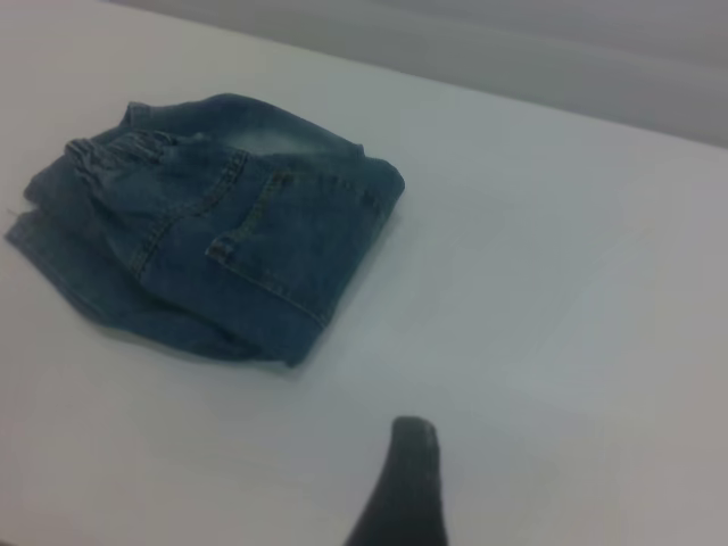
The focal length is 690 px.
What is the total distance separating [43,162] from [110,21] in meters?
0.256

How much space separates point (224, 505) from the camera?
430 mm

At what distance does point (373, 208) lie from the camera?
565mm

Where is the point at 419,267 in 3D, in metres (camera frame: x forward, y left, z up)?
(0.568, -0.050, 0.010)

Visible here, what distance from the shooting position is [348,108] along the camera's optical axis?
0.717m

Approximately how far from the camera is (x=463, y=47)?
0.784 metres

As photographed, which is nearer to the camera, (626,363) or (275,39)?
(626,363)

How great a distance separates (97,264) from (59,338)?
62 mm

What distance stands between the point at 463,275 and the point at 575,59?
336 mm

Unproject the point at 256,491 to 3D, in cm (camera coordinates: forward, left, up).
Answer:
(43.7, 6.4, -13.3)

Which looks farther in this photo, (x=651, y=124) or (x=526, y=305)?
(x=651, y=124)

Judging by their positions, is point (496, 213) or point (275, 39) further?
point (275, 39)

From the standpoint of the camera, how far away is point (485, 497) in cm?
44.5

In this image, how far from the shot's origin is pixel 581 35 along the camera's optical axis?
73.4cm

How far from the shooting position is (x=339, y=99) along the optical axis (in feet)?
2.385

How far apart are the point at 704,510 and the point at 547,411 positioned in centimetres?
11.4

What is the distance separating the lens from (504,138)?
2.258ft

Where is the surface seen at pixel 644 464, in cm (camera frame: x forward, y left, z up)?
(46.9, -19.2, -12.4)

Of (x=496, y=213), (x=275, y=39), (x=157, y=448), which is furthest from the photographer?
(x=275, y=39)

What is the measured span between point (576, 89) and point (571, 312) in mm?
337

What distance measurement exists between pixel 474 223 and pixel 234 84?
308mm

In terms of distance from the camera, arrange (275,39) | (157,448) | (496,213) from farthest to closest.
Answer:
(275,39) → (496,213) → (157,448)

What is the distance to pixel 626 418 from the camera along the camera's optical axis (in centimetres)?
49.1
